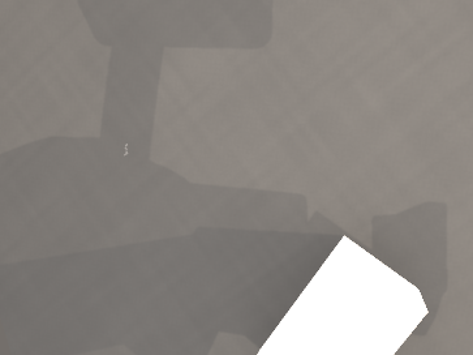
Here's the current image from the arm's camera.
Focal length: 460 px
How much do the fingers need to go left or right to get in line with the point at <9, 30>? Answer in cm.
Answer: left by 8 centimeters
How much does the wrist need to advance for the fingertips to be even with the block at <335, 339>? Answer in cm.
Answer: roughly 2 centimeters
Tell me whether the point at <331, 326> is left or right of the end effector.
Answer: right
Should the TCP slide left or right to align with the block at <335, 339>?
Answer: right
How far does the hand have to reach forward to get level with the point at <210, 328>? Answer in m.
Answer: roughly 0.04 meters
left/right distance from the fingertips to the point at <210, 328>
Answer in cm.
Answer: left by 2 centimeters
